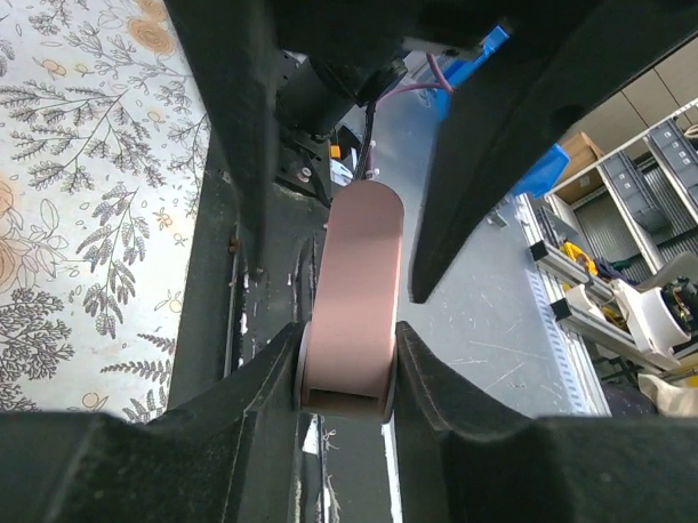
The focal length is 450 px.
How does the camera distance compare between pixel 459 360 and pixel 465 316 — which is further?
pixel 465 316

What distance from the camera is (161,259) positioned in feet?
0.946

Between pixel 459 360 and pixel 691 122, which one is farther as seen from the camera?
pixel 691 122

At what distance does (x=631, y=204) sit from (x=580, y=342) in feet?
13.250

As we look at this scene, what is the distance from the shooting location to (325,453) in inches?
11.37

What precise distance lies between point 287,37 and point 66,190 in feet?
0.682

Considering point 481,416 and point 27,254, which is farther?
point 27,254

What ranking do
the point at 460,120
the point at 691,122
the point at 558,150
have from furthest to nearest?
the point at 691,122 > the point at 558,150 > the point at 460,120

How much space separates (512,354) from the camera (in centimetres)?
52.5

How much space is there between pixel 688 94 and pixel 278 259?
462.4cm

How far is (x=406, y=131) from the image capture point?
64.0cm

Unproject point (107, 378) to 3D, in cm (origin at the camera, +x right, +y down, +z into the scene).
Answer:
(-12.7, 6.2, 23.2)

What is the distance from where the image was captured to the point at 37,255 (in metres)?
0.240

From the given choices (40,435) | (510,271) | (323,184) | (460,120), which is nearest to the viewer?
(40,435)

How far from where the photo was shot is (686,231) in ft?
12.215

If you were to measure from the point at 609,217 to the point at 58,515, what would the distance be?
4.907 m

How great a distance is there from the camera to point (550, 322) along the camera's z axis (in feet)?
2.120

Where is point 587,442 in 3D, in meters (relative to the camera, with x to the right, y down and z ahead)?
(0.018, 0.013, 0.032)

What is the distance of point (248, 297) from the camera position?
0.316 meters

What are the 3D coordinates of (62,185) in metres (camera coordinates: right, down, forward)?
(-0.173, -0.046, 0.270)

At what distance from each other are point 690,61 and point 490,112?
4821 mm

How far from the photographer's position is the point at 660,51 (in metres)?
0.085
